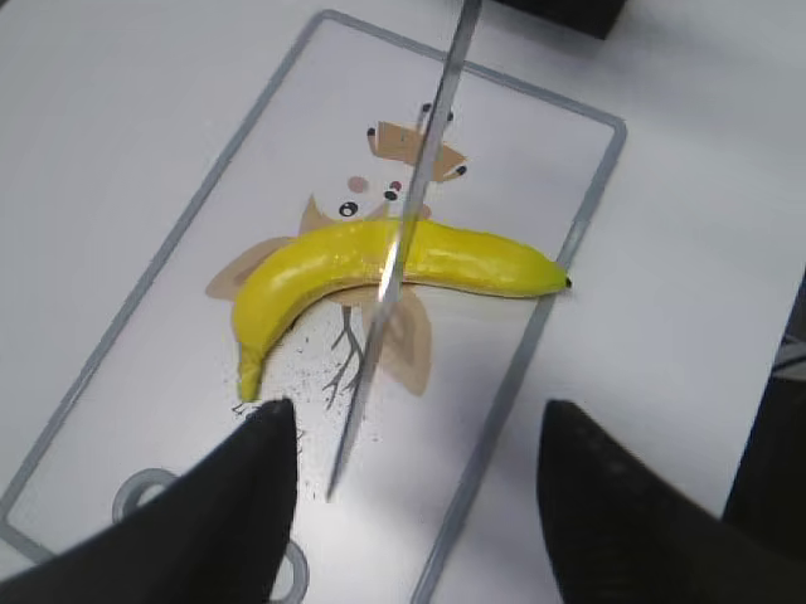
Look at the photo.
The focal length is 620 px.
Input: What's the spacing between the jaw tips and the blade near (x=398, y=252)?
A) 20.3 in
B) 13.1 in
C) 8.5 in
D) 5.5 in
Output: C
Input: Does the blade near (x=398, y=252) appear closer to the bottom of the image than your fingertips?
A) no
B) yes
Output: A
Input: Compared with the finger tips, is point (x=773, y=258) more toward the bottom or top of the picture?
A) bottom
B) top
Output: B
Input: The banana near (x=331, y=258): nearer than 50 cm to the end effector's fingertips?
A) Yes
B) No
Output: A
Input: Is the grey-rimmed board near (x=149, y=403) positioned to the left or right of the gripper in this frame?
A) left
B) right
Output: A
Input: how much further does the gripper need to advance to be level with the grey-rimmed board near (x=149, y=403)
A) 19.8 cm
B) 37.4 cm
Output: A
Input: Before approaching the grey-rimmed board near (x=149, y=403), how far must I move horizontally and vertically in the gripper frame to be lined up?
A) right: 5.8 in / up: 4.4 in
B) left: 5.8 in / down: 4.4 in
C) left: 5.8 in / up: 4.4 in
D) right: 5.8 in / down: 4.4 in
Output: B
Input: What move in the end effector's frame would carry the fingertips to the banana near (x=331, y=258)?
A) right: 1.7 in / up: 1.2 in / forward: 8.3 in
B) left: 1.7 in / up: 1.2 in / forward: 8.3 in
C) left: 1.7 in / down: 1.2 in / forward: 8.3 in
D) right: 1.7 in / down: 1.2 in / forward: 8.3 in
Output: C
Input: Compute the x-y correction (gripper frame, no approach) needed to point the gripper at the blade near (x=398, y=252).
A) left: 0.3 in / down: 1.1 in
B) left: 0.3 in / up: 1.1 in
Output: A
